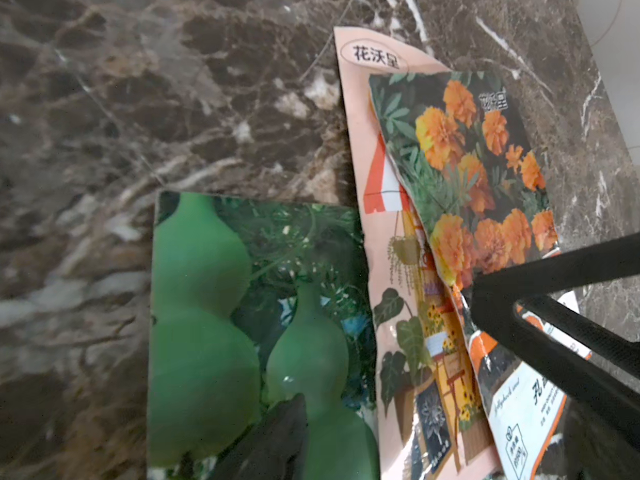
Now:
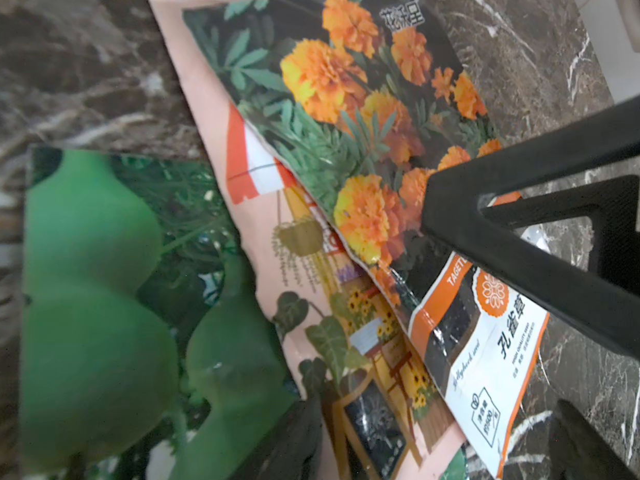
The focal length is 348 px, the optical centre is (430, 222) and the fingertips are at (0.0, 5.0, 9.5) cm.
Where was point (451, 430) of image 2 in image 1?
[486, 452]
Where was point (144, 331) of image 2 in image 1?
[234, 348]
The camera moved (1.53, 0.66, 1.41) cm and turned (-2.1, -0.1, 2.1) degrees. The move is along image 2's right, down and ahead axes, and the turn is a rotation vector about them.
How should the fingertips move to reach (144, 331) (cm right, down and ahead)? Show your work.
Same point in image 1: (234, 348)
Lens distortion: small
Without the rotation = (234, 348) rotated by (2.1, 0.1, -2.1) degrees = (242, 341)
Shift in x = 242 - 144 = 98 px
Pixels from centre = 242 - 430 = -188 px
Depth = (focal length * move right - pixels from centre * move ahead) / shift = (348 * 1.53 - (-188) * 1.41) / 98 = (532.44 - (-265.08)) / 98 = 797.52 / 98 = 8.1 cm
Right of the camera = (x - centre x) * depth / focal length = (144 - 430) * 8.1 / 348 = -6.7 cm
Down from the camera = (y - centre y) * depth / focal length = (331 - 222) * 8.1 / 348 = 2.5 cm
Offset = (right, down, depth) - fingertips = (-6.7, 2.5, 8.1) - (0.0, 5.0, 9.5) = (-6.7, -2.5, -1.4) cm
Is that point where the fingertips would close? no
